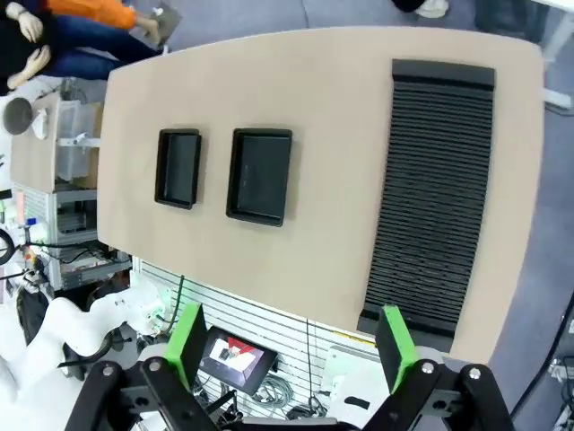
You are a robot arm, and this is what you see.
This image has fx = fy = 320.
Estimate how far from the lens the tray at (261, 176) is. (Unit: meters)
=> Approximately 0.665 m.
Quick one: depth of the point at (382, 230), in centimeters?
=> Close to 54.1 cm.
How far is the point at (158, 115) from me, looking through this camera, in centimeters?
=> 79.6 cm.
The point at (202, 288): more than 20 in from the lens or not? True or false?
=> True.
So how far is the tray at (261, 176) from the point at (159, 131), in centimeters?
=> Straight line: 32.0 cm.
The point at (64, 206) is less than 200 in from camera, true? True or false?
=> True.
